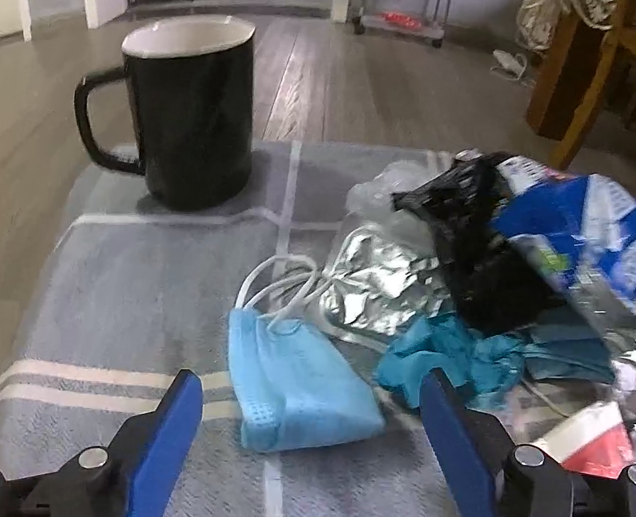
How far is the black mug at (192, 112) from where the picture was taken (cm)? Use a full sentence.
The camera is separated from the black mug at (192, 112) by 21.1 cm.

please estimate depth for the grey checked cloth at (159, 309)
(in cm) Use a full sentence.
The grey checked cloth at (159, 309) lies at roughly 20.7 cm from the camera.

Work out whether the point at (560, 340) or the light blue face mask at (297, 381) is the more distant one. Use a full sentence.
In terms of distance to the camera, between the point at (560, 340) and the light blue face mask at (297, 381) the larger belongs to the point at (560, 340).

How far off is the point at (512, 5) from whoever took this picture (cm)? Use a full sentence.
From the viewpoint of this photo, the point at (512, 5) is 133.0 cm away.

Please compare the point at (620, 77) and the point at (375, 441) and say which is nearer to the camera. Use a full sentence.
Measured from the camera, the closer of the point at (620, 77) and the point at (375, 441) is the point at (375, 441).

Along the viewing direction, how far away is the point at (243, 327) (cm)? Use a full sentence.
The camera is separated from the point at (243, 327) by 17.2 cm.

